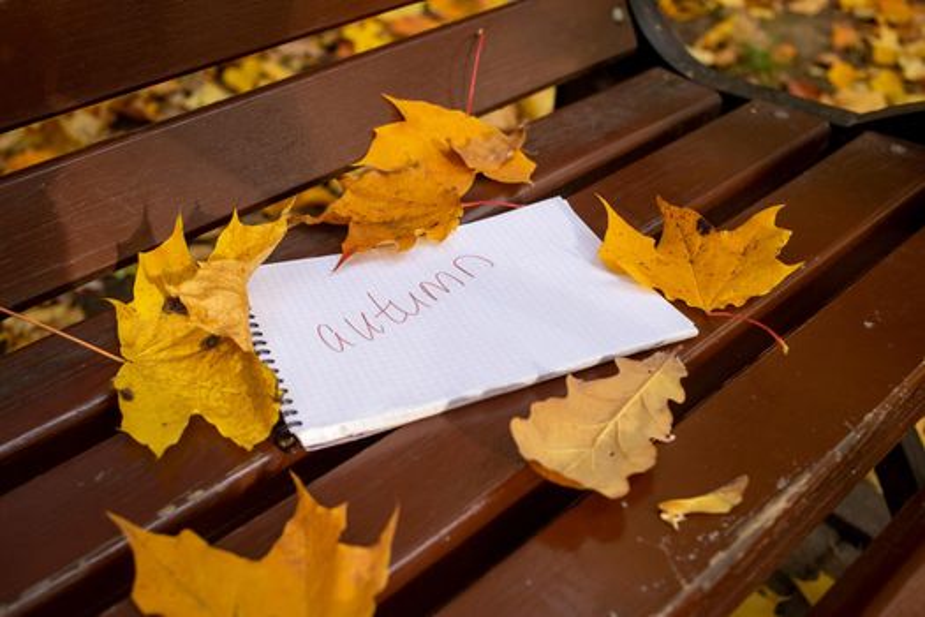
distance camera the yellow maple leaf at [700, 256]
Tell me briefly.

Estimated at 78.7 centimetres.

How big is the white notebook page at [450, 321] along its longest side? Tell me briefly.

I'd put the white notebook page at [450, 321] at 19.7 centimetres.

